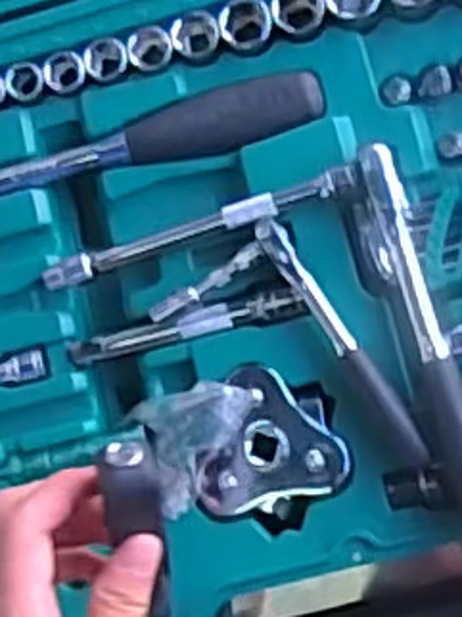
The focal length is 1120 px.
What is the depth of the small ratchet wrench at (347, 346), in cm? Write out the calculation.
Edges: (264, 219), (420, 464)
Real span across the line of sight ≈ 14.4 cm
Span in pixels = √((420 - 264)² + (464 - 219)²) = 290 px
Distance = focal length × real span / span in pixels = 1120 × 14.4 / 290 = 55.6 cm
